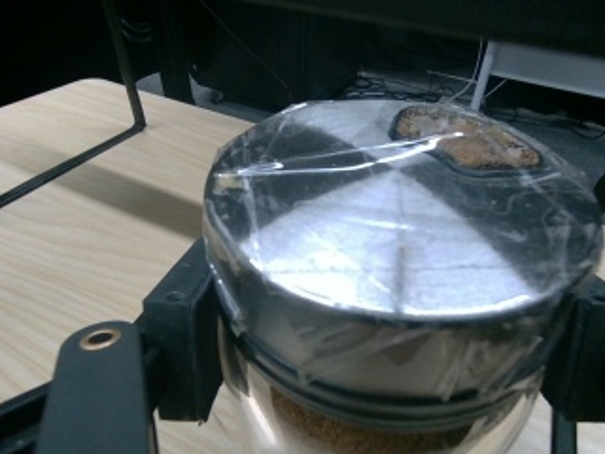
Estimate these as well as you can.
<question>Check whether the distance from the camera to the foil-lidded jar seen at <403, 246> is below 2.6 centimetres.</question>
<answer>no</answer>
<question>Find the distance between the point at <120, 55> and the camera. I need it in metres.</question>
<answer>0.422 metres, roughly.</answer>
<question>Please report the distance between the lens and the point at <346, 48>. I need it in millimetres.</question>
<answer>The point at <346, 48> sits about 2239 millimetres away.</answer>
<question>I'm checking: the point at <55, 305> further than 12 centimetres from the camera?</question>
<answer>yes</answer>
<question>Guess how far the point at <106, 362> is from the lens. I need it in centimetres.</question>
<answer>About 6.2 centimetres.</answer>
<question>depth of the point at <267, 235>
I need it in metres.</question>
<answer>Estimated at 0.062 metres.</answer>
